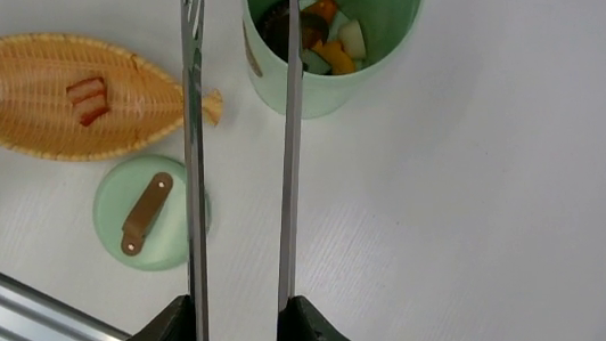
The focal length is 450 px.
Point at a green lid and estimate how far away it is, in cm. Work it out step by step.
Location: (120, 189)
Endpoints: (139, 156), (141, 269)
Size in pixels = sqrt((141 - 139)^2 + (269 - 156)^2) = 113 px
Real size ≈ 10.3 cm
Distance = focal length * real size / size in pixels = 450 * 10.3 / 113 = 41.0 cm
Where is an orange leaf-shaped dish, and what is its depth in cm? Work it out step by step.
Location: (1, 87)
Endpoints: (31, 154), (38, 35)
Size in pixels = sqrt((38 - 31)^2 + (154 - 35)^2) = 119 px
Real size ≈ 10.2 cm
Distance = focal length * real size / size in pixels = 450 * 10.2 / 119 = 38.6 cm
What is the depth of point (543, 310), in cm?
43.5
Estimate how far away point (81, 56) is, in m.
0.390
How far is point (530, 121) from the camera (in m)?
0.413
